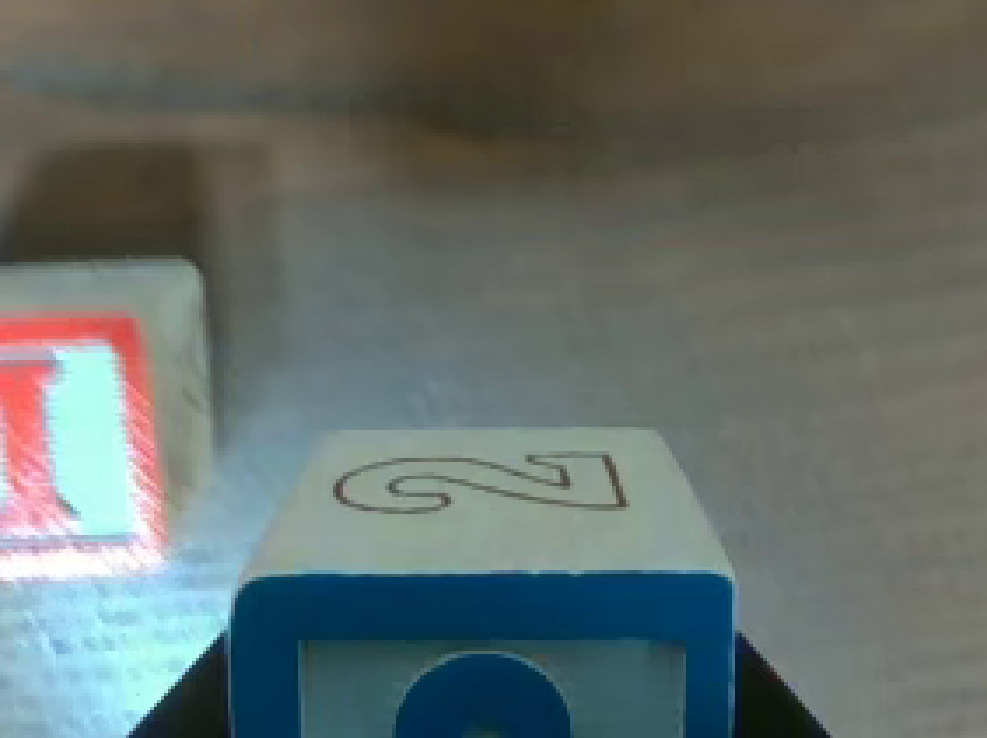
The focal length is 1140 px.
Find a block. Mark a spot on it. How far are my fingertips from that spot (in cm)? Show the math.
Where the fingertips would meet: pixel (461, 679), depth ≈ 9.5 cm
Block: pixel (481, 624), depth ≈ 7.1 cm
Forward = object depth - fingertip depth = 7.1 - 9.5 = -2.4 cm
Right of the fingertips ≈ 0.2 cm
Down from the fingertips ≈ -1.2 cm
Straight-line distance = sqrt(forward^2 + right^2 + down^2) = sqrt((-2.4)^2 + 0.2^2 + (-1.2)^2) = 2.7 cm
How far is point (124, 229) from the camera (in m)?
0.147
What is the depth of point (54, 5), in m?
0.141
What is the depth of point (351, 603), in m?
0.071
